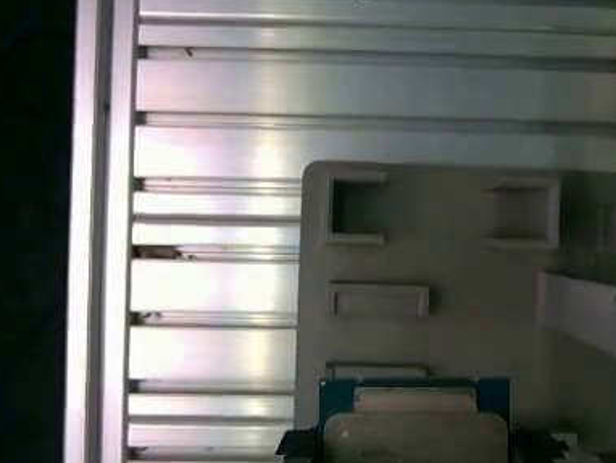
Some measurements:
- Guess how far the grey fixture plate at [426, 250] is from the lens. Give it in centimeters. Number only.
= 37.1
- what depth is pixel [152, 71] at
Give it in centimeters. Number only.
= 38.9
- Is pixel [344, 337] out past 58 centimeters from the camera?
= Nope.
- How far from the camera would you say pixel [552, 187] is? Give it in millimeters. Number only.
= 329
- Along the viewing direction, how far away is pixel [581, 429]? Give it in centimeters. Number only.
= 36.6
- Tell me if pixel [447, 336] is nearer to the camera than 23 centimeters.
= Nope.
